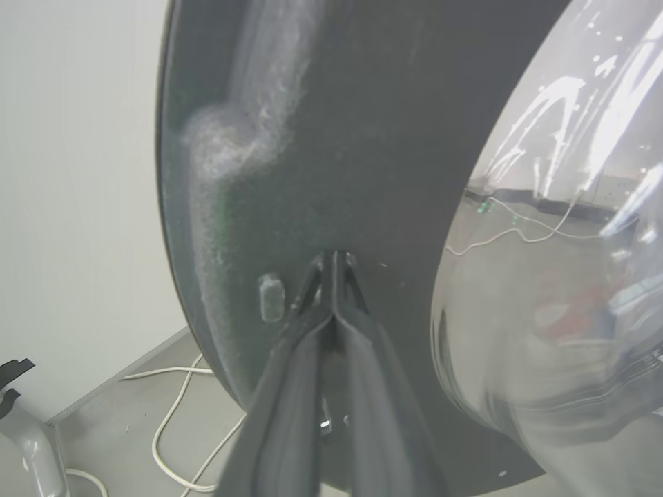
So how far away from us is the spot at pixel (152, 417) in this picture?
29.1 in, roughly.
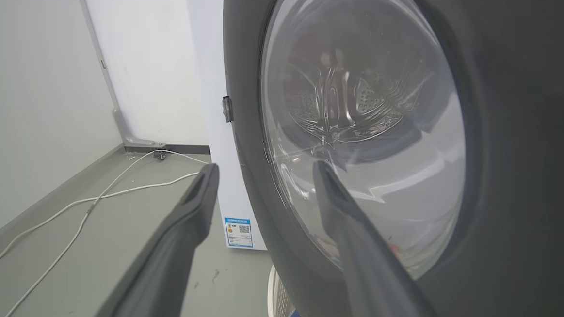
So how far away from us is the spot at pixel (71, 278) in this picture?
24.8 in, roughly.
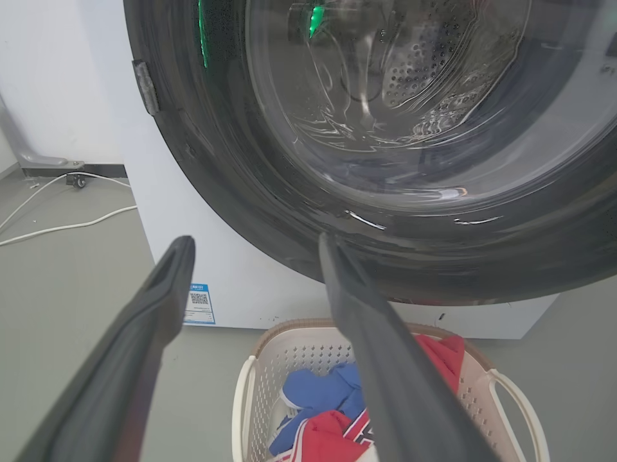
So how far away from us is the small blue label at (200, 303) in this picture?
20.0 in, roughly.
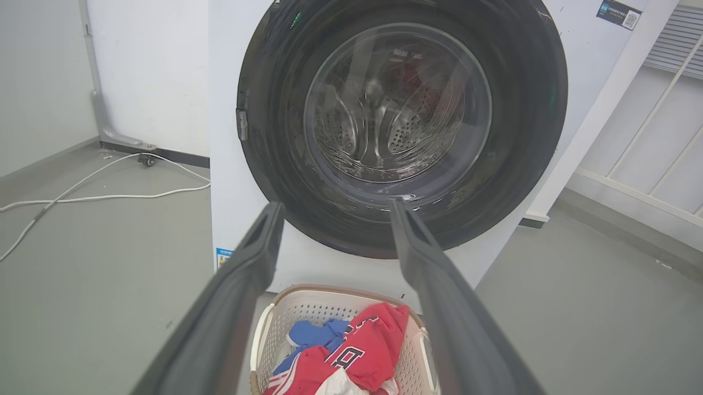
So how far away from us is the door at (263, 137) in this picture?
16.8 in, roughly.
